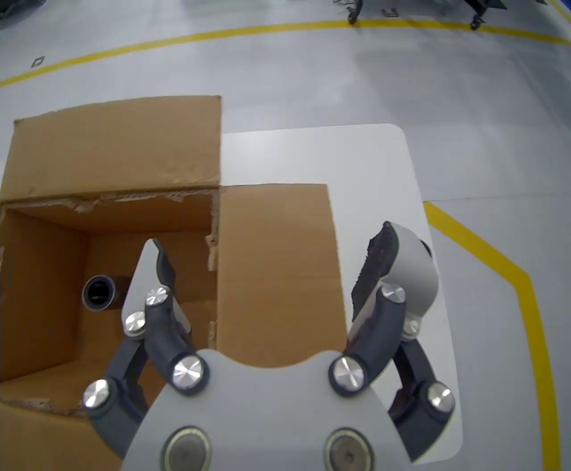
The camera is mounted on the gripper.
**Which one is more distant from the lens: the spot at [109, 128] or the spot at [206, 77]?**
the spot at [206, 77]

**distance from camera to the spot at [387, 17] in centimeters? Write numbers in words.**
one hundred fifty-two centimetres

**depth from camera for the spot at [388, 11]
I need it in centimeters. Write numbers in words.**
one hundred fifty-three centimetres

